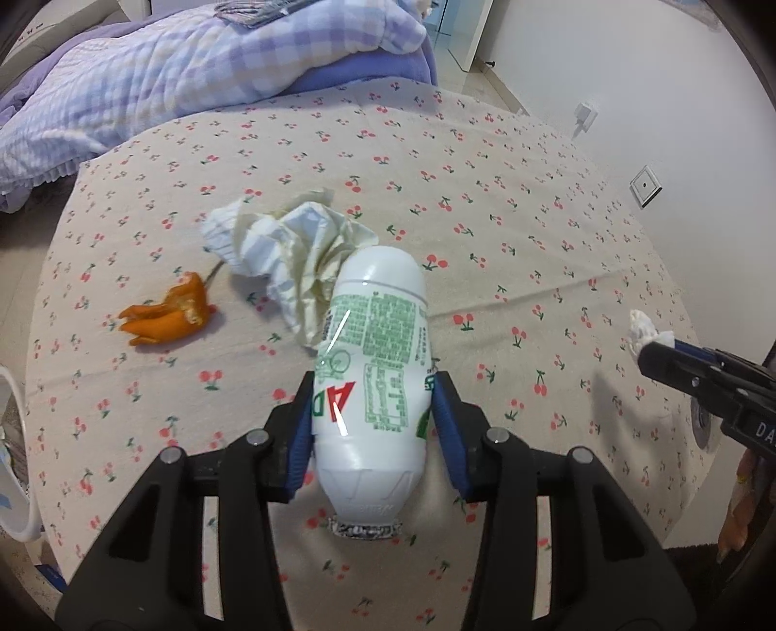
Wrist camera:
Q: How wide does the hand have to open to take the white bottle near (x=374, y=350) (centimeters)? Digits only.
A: 4.3
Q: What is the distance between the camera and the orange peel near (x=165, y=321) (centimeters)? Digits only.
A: 13.8
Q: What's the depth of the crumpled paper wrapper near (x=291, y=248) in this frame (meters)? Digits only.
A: 0.141
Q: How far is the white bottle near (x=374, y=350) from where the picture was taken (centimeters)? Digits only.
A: 10.8
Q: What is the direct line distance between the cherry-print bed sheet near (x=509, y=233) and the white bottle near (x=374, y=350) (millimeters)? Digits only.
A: 184
